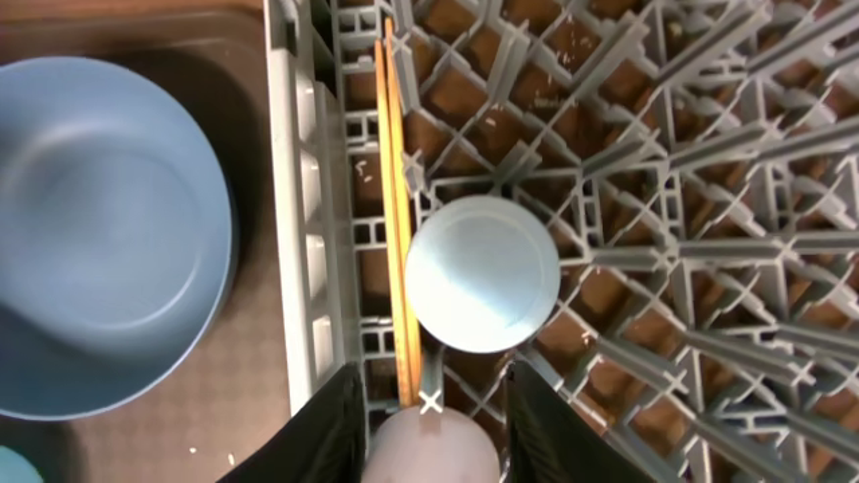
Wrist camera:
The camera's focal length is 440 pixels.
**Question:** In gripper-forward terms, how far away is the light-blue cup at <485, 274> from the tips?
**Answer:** 7 cm more.

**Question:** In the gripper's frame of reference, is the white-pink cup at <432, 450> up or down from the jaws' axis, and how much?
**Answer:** Move the gripper 11 cm down.

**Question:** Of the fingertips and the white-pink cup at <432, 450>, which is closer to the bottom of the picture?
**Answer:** The white-pink cup at <432, 450> is closer to the bottom edge than the fingertips.

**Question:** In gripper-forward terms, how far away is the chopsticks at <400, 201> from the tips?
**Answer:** 17 cm more.

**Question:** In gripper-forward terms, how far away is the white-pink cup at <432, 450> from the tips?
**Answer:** 8 cm more.

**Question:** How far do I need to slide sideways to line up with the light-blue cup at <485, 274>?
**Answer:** Something like 2 cm to the right.

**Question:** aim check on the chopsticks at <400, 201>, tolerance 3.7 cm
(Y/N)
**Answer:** Y

